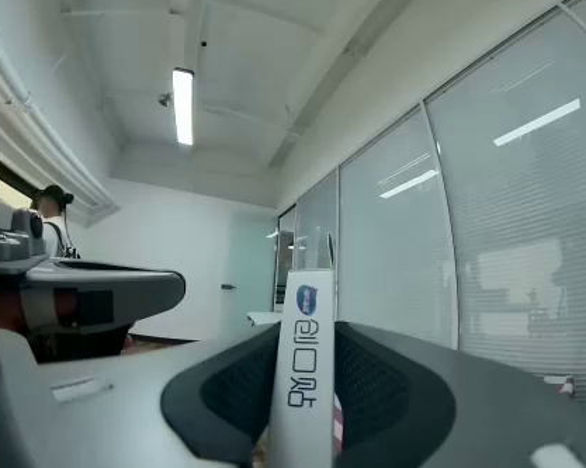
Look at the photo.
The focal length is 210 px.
Tell me if the spot at (434, 196) is nearer to the camera than 2 meters. Yep.
How far away does the spot at (257, 307) sit from the point where this was shot? Roughly is fine. About 3.3 meters.
Which of these is closer to the viewer: the spot at (177, 332) or the spot at (388, 122)? The spot at (388, 122) is closer to the camera.
How far into the scene is the spot at (450, 142), counting from the camera? Roughly is fine. Estimated at 0.9 meters.
